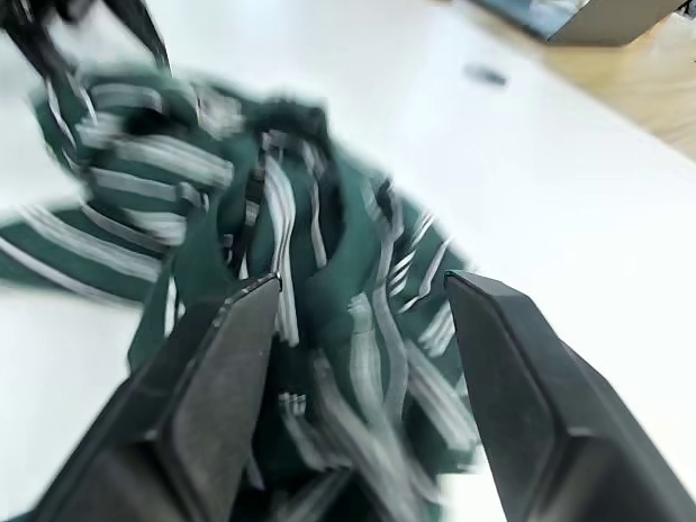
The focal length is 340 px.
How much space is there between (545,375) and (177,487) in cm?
6.5

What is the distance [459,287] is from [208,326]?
0.060m

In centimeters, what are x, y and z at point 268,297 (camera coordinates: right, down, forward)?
(-2.2, 1.0, 9.4)

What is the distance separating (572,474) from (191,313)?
74 mm

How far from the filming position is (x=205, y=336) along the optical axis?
63mm

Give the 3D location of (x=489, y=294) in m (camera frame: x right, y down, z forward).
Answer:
(0.031, 0.007, 0.074)

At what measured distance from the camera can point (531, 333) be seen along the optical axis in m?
0.063

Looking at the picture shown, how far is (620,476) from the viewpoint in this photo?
0.152ft

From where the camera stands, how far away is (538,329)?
64 mm

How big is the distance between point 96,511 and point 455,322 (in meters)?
0.084

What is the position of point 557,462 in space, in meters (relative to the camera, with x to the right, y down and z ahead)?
(0.034, 0.033, 0.053)

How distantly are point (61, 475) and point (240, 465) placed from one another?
1.45 inches

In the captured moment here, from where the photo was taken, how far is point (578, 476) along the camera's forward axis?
0.052 m

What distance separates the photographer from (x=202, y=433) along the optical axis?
0.198 ft

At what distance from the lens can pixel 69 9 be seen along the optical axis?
8.26 inches

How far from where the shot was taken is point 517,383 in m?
0.060

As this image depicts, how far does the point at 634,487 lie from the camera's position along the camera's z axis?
4.4 centimetres
